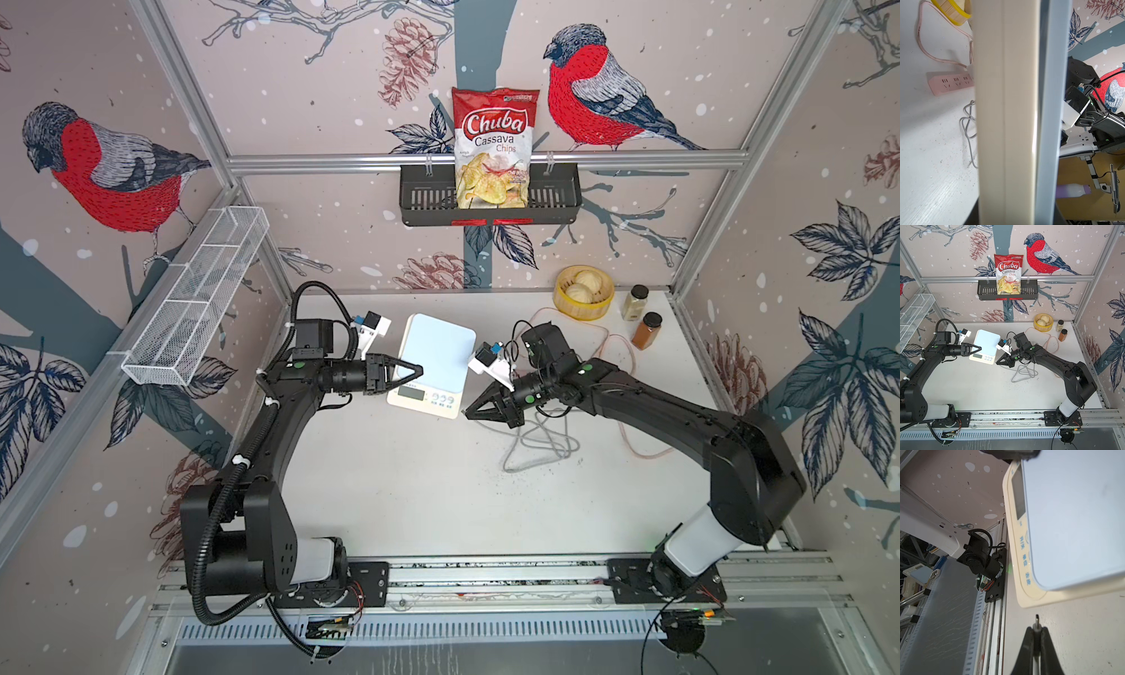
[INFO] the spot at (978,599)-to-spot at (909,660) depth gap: 8.0 cm.
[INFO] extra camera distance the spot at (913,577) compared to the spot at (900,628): 38.3 cm.
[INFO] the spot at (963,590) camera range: 56.2 cm.
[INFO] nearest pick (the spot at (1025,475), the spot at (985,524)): The spot at (1025,475).
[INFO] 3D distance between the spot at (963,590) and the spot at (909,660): 29.6 cm.
